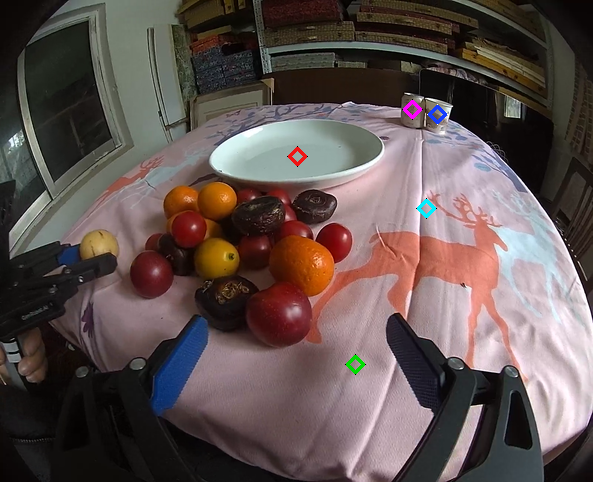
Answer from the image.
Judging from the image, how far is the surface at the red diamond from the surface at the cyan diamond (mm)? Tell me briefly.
About 209 millimeters.
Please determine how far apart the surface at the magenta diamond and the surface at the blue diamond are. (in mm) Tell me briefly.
roughly 66 millimeters
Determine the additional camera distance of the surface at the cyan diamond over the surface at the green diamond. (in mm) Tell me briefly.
Approximately 108 millimeters.
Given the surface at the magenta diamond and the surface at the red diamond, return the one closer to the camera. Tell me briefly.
The surface at the red diamond is nearer the lens.
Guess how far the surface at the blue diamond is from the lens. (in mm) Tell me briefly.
I'd say 398 millimeters.
